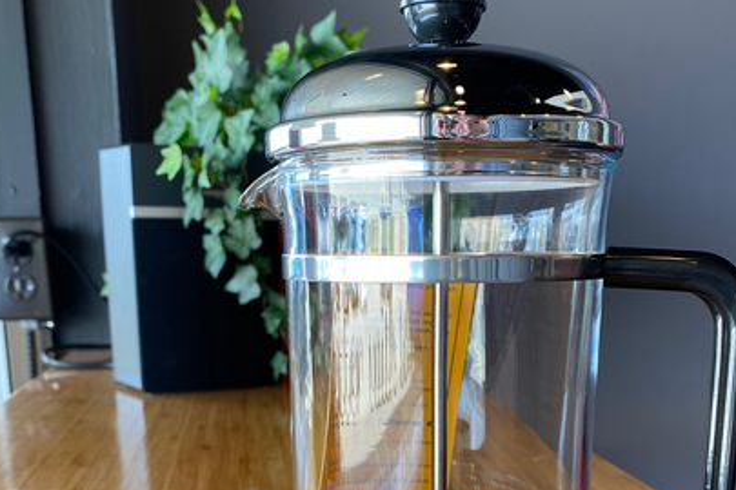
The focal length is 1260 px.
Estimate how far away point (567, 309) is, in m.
0.523
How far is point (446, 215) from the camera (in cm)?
49.7
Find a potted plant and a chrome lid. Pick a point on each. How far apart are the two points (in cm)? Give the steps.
Potted plant: at (231, 140), depth ≈ 90.2 cm
Chrome lid: at (444, 86), depth ≈ 46.0 cm
Offset across the image ≈ 15.2 cm
Depth offset = 90.2 − 46.0 = 44.2 cm
Straight-line distance = √(offset across the image² + depth offset²) = √(15.2² + 44.2²) = 46.7 cm
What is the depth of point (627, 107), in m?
1.125
